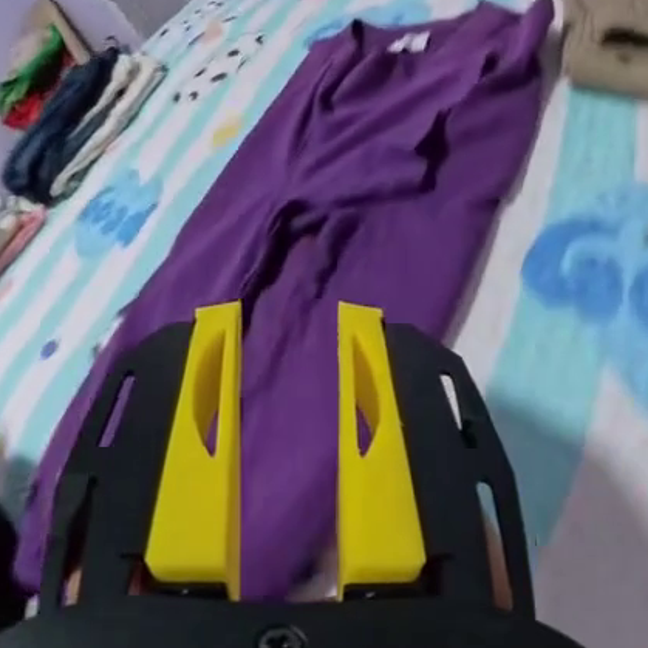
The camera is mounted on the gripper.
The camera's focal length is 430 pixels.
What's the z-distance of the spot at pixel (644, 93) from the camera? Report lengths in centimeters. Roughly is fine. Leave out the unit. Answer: 29
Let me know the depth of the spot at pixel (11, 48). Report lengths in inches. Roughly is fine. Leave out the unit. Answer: 83
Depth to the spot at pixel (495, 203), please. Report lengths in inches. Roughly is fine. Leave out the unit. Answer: 13
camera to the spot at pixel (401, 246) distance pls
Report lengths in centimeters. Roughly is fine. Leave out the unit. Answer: 32
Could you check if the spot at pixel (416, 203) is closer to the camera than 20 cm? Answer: No
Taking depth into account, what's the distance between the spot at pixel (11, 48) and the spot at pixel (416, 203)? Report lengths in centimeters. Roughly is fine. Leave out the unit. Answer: 330
